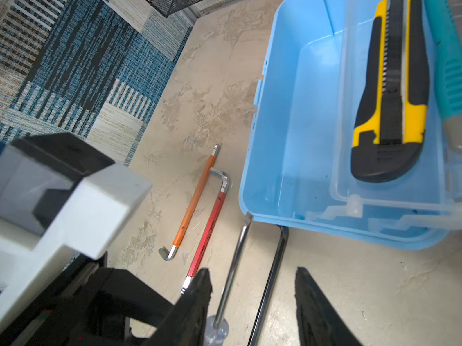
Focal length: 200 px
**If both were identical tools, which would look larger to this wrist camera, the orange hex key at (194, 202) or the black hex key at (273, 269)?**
the black hex key

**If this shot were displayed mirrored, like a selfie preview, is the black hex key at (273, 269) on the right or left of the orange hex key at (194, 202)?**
left

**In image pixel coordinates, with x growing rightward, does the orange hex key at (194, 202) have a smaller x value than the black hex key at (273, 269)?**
yes

